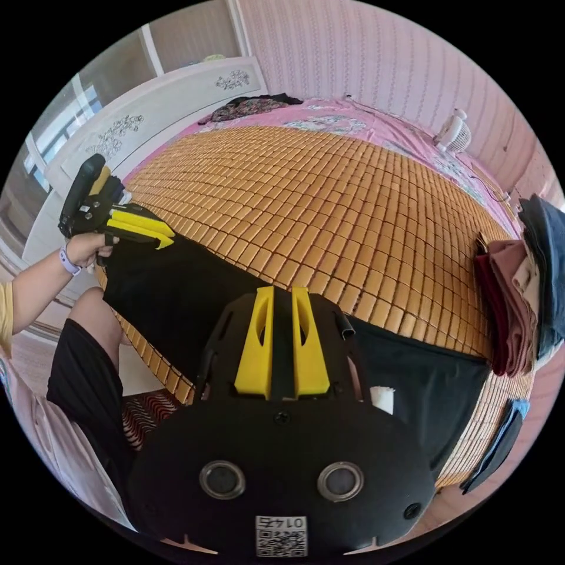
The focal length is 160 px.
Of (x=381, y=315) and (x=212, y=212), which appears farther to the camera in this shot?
(x=212, y=212)

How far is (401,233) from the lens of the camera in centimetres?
24.3

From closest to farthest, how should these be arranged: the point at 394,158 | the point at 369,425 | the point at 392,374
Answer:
the point at 369,425 < the point at 392,374 < the point at 394,158

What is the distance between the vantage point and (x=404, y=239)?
23.9cm

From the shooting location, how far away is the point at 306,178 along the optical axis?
319 mm

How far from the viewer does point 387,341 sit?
0.19m

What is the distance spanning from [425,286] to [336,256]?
15.7 cm

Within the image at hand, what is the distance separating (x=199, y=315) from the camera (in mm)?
215

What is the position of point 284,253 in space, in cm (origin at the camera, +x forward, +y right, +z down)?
(25.1, 0.1, -5.2)

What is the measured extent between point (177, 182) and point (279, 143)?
340 mm

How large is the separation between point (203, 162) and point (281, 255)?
0.47m

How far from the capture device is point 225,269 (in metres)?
0.24

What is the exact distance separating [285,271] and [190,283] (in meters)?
0.15

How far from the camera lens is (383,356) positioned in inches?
7.09

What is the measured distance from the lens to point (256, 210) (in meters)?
0.29

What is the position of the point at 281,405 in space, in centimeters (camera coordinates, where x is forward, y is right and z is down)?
(4.7, -0.1, 4.0)

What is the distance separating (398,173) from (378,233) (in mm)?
258

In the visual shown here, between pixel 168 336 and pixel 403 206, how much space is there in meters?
0.49

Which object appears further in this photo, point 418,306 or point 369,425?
point 418,306

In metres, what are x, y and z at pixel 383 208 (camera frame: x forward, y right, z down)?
(0.267, 0.196, -0.154)

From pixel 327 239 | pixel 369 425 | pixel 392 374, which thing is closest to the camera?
pixel 369 425

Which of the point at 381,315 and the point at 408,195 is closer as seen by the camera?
the point at 381,315

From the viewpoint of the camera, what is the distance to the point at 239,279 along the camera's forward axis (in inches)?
9.20
